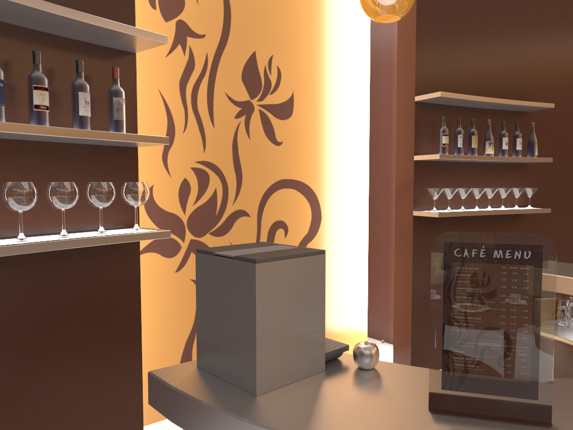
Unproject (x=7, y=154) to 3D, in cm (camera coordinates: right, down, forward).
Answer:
(-109, -24, 193)

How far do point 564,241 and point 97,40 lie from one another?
4.26 metres

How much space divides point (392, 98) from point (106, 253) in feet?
11.3

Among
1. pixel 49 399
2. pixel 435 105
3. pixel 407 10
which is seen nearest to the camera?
pixel 49 399

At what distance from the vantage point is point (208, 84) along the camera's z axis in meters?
3.50

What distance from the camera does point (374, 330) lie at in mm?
5178

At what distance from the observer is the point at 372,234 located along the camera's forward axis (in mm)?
5143

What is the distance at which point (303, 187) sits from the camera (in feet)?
13.5

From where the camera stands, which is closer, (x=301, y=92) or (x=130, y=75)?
(x=130, y=75)

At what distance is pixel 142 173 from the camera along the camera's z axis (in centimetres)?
323

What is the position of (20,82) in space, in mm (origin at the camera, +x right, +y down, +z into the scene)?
(-1052, -527, 1966)

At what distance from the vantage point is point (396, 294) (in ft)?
13.1

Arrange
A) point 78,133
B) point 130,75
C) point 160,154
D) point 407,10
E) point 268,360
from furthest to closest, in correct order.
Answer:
point 160,154 → point 407,10 → point 130,75 → point 78,133 → point 268,360

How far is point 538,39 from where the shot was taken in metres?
4.32

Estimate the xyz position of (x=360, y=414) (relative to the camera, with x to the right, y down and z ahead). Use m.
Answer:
(0.17, 0.45, 1.13)

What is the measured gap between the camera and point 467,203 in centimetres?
410

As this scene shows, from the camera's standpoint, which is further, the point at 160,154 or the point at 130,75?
the point at 160,154

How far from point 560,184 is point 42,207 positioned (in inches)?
168

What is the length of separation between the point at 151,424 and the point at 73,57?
7.92 feet

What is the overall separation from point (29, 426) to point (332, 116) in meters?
3.17

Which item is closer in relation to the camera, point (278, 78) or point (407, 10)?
point (407, 10)

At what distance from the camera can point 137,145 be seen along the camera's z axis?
2300 millimetres

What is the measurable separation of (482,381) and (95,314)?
1745 millimetres
